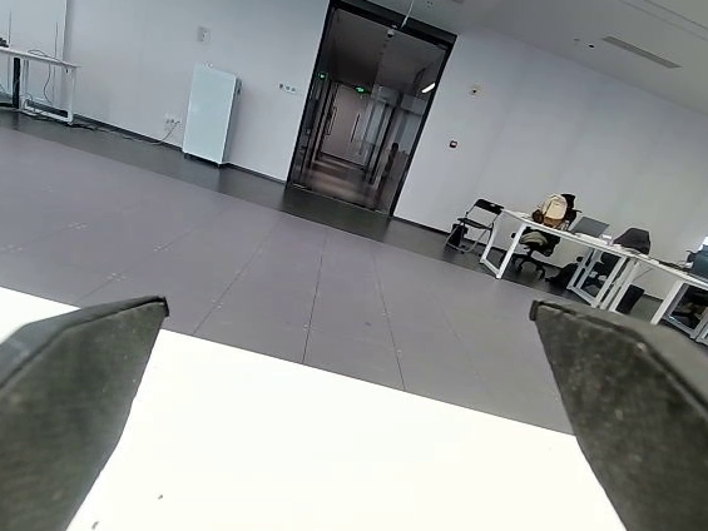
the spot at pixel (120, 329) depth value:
3 in
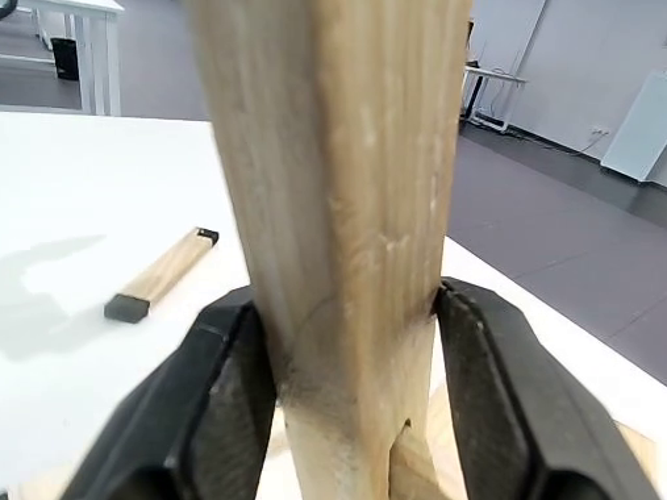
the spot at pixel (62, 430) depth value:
8 in
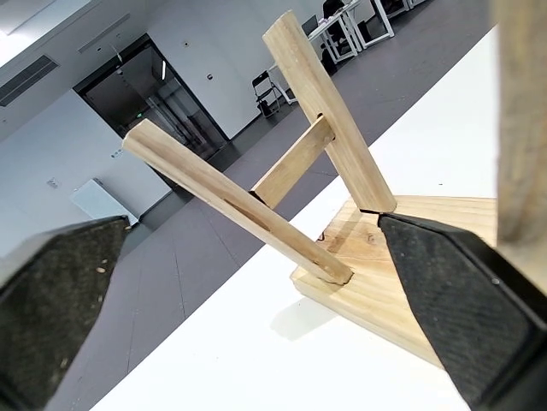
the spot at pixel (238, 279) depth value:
17 in
